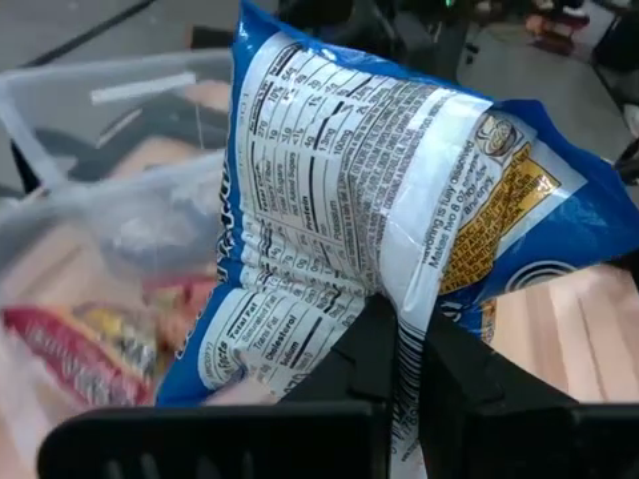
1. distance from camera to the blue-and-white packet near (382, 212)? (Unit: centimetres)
9.5 cm
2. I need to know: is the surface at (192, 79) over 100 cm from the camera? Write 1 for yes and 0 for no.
0
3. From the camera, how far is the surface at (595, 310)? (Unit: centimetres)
53.3 cm
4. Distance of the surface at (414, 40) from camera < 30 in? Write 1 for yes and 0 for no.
1
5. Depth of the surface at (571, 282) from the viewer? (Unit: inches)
22.3 in
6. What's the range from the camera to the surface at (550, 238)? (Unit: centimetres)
9.5 cm
